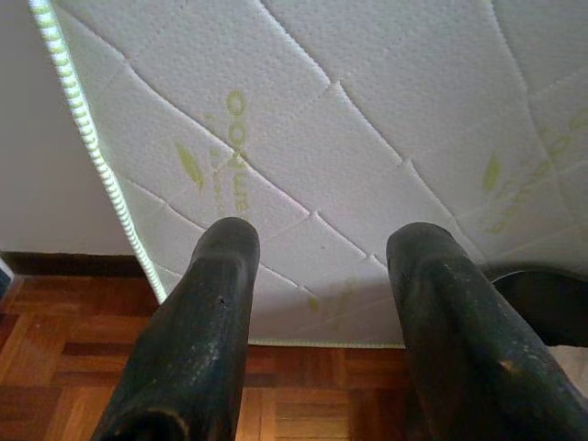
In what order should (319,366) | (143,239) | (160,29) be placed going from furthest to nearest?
(319,366)
(143,239)
(160,29)

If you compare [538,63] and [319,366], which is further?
[319,366]

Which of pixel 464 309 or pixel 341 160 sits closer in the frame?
pixel 464 309

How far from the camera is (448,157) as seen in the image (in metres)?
0.332

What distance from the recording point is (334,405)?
0.659 m

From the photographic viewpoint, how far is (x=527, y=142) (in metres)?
0.321

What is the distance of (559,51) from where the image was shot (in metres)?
0.255

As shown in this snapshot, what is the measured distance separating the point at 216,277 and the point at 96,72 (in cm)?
25.2

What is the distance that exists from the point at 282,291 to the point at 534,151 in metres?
0.343

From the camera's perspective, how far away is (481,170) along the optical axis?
347 mm

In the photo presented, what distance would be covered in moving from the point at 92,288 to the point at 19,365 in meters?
0.171

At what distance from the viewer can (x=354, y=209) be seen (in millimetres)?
386

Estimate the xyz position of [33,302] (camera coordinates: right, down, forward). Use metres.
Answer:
(-0.523, 0.163, 0.741)

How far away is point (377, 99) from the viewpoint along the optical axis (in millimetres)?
282

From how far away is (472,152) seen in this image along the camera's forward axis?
32.9 cm

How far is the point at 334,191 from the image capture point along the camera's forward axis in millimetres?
365

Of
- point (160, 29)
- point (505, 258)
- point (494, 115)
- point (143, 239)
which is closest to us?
point (160, 29)

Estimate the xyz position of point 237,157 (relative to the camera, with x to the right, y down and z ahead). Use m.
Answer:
(-0.052, -0.055, 0.326)

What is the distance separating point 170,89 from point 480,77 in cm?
22.4

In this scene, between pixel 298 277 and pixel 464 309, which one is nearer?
pixel 464 309

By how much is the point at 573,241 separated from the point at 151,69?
0.488 m

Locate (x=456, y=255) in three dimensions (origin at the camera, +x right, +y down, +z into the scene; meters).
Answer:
(0.033, 0.007, 0.077)

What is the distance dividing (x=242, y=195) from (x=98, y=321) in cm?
54.0
